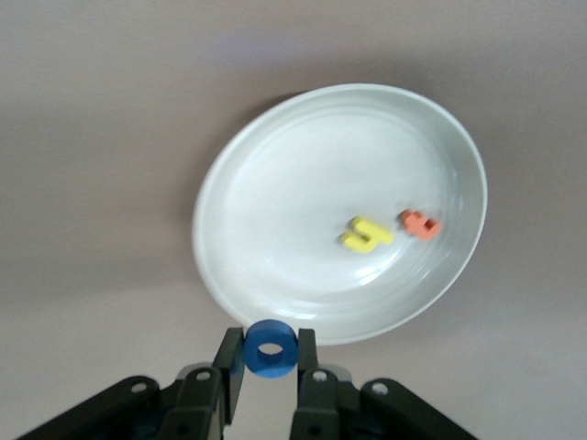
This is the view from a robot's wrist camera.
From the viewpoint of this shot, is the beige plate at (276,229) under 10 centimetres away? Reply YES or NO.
NO
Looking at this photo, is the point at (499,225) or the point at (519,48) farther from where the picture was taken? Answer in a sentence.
The point at (499,225) lies farther out.
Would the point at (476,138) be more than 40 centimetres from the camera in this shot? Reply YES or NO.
NO
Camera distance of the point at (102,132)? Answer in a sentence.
Its depth is about 21.4 centimetres.
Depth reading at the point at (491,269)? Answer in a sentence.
It's roughly 30.5 centimetres from the lens.
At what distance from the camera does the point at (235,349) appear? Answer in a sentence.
I'd say 14.0 centimetres.
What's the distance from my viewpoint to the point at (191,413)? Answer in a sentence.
It's 9.3 centimetres away.
